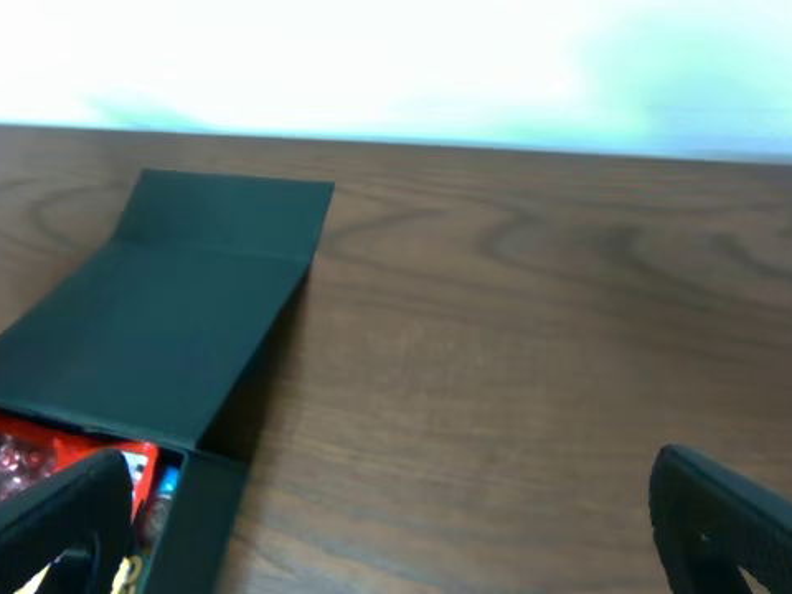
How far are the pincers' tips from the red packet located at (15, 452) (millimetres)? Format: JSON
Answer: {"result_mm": 371}
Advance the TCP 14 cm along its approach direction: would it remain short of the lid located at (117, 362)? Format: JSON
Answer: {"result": true}
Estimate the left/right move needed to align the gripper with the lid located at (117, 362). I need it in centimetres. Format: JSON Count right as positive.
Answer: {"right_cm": -18.4}
